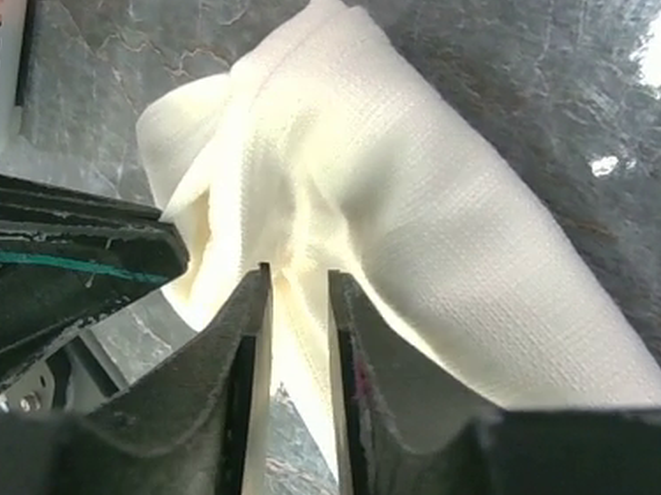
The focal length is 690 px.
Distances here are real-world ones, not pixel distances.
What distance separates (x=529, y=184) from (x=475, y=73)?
2.6 centimetres

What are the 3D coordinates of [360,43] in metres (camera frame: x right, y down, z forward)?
(0.006, -0.041, 0.136)

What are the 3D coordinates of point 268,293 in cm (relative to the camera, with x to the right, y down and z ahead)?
(-1.2, 0.8, 13.1)

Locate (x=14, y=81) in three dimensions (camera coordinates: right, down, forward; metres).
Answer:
(-0.138, -0.072, 0.290)

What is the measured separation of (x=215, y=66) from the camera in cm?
20.4

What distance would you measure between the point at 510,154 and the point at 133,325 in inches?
7.43

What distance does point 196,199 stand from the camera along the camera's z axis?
0.486 feet

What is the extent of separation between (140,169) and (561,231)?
16.5 cm

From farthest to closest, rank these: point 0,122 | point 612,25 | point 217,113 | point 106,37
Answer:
1. point 0,122
2. point 106,37
3. point 217,113
4. point 612,25

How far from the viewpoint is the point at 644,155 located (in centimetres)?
12.5

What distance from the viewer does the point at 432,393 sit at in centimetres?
8.5

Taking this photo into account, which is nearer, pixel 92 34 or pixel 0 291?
pixel 0 291

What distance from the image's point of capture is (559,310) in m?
0.127

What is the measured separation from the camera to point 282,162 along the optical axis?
0.454ft

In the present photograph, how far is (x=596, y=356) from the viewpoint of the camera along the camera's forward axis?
0.414ft

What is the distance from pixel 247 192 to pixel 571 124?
0.213 feet

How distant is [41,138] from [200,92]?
18.5 cm

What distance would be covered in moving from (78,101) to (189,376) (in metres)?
0.211

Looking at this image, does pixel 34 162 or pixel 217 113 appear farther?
pixel 34 162

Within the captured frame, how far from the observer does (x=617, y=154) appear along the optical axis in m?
0.128

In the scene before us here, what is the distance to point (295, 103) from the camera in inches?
5.22

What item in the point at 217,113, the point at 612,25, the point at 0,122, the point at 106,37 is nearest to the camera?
the point at 612,25
